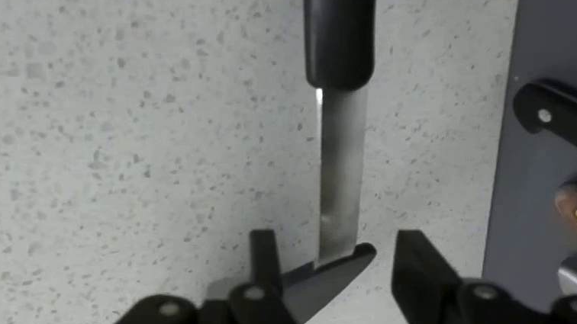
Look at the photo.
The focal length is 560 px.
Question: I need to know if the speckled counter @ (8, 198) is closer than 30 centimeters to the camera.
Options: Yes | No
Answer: Yes

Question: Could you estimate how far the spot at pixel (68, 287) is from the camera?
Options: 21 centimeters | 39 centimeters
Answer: 21 centimeters

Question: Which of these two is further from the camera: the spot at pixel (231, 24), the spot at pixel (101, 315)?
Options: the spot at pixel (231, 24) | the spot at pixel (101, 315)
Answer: the spot at pixel (101, 315)

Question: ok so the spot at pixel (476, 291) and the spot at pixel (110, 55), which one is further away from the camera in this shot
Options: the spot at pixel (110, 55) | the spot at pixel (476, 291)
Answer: the spot at pixel (110, 55)

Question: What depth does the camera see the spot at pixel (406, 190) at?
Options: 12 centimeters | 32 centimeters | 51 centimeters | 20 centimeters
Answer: 32 centimeters

